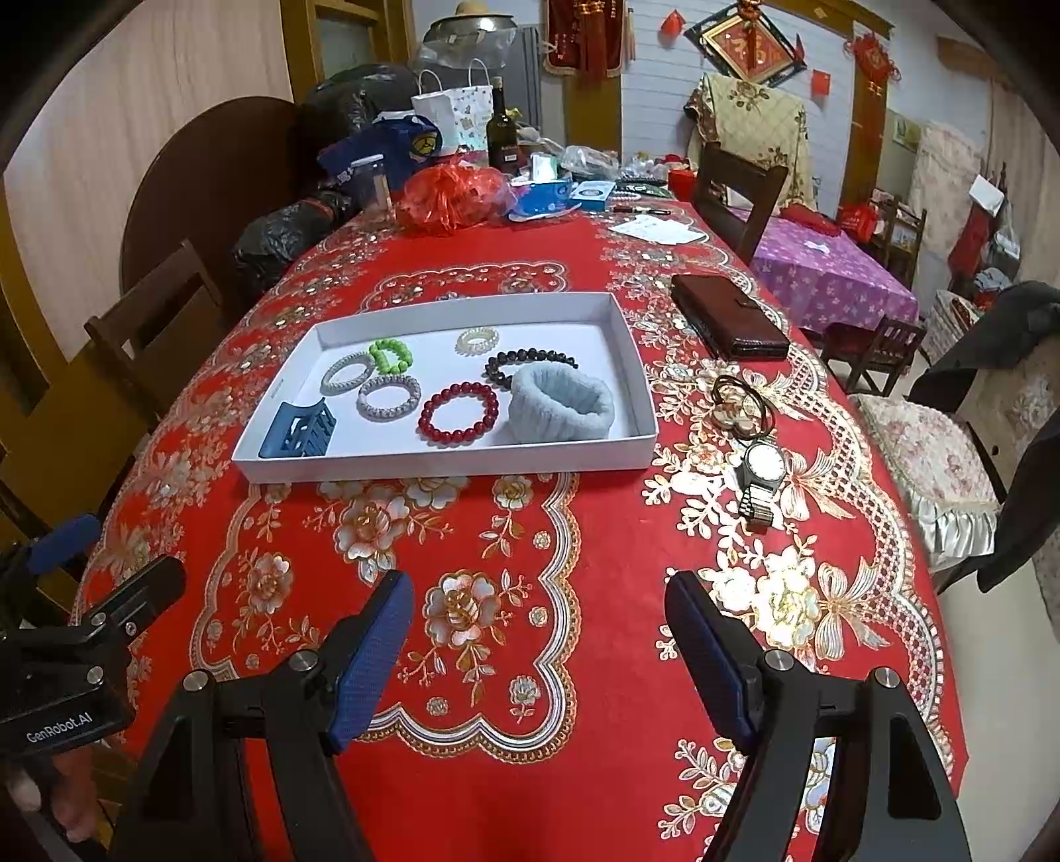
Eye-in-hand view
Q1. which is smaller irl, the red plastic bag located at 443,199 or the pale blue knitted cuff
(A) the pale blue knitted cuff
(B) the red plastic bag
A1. (A)

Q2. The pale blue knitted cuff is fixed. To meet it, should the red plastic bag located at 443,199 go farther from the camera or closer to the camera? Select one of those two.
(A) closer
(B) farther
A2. (A)

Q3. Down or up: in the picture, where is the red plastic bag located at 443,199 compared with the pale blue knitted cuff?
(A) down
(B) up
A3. (B)

